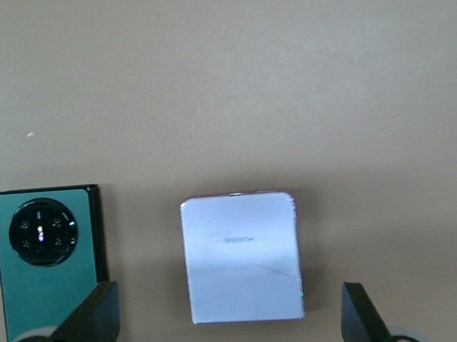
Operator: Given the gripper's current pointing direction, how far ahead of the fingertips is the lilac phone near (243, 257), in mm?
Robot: 83 millimeters.
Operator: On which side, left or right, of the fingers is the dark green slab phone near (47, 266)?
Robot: Left.
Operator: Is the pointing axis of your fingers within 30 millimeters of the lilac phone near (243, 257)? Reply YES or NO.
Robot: YES.
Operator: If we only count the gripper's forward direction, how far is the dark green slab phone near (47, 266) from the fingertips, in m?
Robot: 0.089 meters.
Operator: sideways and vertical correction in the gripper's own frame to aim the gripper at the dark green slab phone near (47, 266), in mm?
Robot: 131 millimeters left, 26 millimeters down.
